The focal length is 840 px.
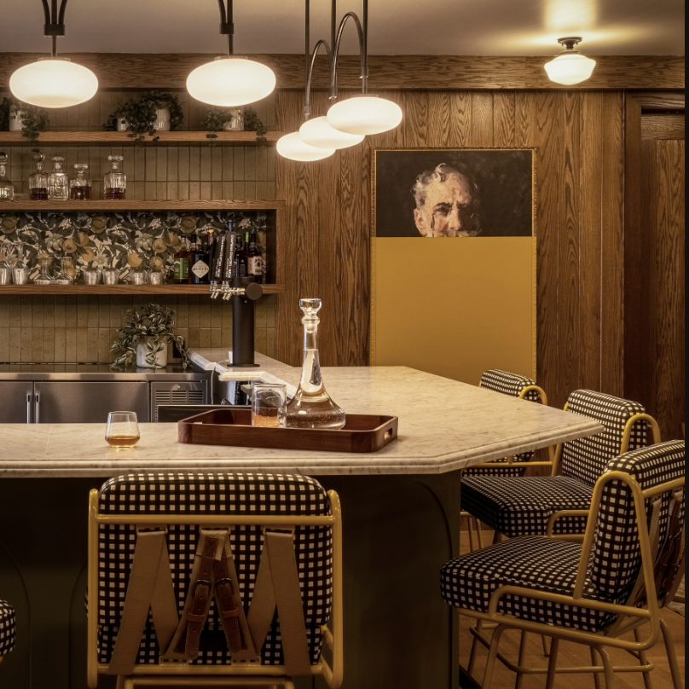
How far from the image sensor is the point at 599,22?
14.0 feet

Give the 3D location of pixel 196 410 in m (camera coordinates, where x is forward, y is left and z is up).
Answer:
(2.59, 0.46, -0.20)

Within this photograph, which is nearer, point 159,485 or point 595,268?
point 159,485

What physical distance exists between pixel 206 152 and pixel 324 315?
4.02ft

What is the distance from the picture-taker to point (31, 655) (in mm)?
2014

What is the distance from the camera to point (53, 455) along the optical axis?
1823 millimetres

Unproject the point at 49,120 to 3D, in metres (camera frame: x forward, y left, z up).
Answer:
(4.96, 1.74, 1.32)

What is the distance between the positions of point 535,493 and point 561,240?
274cm

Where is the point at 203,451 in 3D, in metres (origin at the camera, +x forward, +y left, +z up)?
(1.91, 0.32, -0.24)

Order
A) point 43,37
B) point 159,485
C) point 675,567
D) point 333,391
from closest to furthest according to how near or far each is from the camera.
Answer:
point 159,485
point 675,567
point 333,391
point 43,37

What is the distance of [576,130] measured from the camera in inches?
199

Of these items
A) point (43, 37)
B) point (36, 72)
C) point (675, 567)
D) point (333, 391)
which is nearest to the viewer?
point (675, 567)

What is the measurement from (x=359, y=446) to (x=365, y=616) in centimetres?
52

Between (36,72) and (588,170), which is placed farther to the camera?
(588,170)

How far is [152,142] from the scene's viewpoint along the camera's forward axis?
4.80 m

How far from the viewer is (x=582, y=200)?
16.6 feet

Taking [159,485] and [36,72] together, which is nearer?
[159,485]

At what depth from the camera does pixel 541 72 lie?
4.93 metres

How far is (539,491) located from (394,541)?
74cm

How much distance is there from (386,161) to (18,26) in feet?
6.91

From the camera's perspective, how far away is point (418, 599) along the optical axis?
7.22ft

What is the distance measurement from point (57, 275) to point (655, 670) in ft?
12.6

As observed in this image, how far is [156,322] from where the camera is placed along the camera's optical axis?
16.2ft
